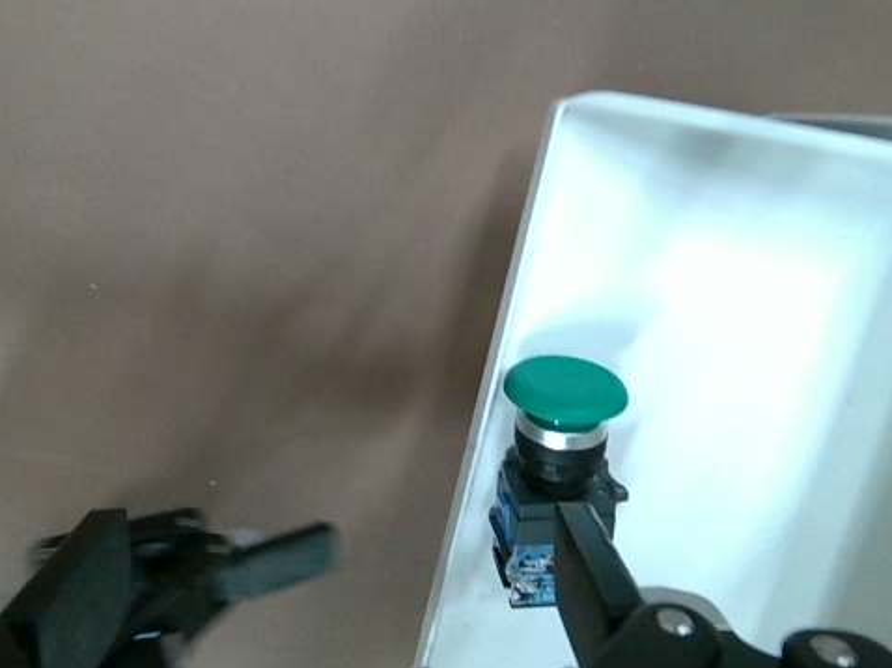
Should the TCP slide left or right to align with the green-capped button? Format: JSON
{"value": "right"}
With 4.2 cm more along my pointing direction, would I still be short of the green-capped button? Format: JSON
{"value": true}
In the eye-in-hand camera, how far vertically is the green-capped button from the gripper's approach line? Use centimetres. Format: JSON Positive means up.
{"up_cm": 1.1}
